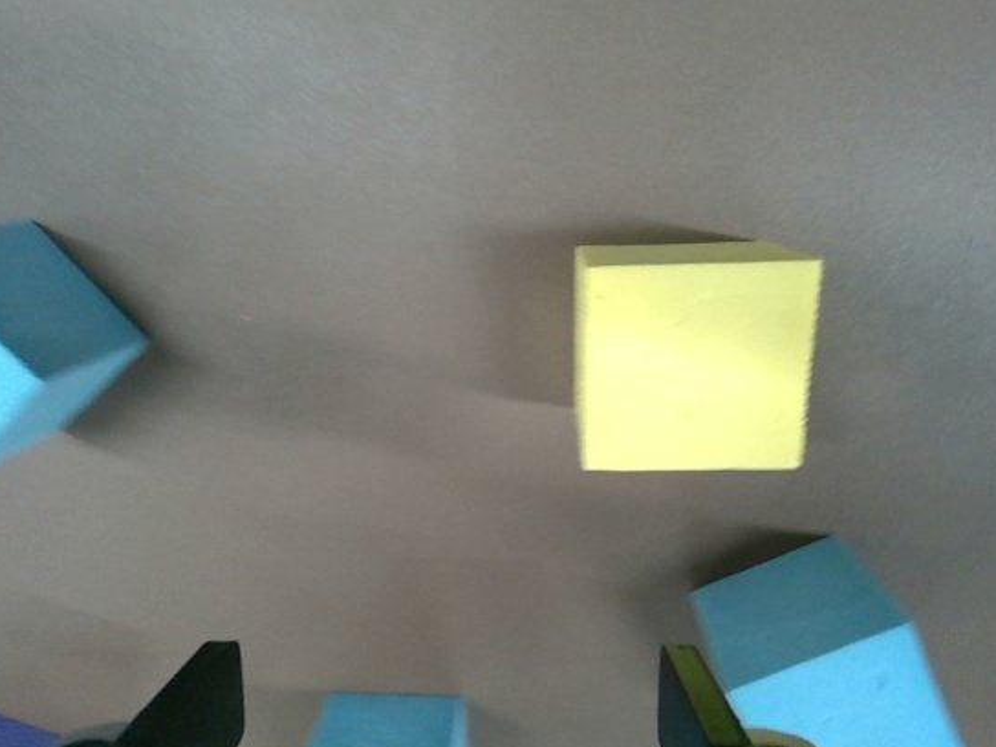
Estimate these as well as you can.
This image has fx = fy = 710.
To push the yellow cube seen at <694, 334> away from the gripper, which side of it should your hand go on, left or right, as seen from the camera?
left

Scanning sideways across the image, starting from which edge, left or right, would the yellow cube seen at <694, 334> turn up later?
left

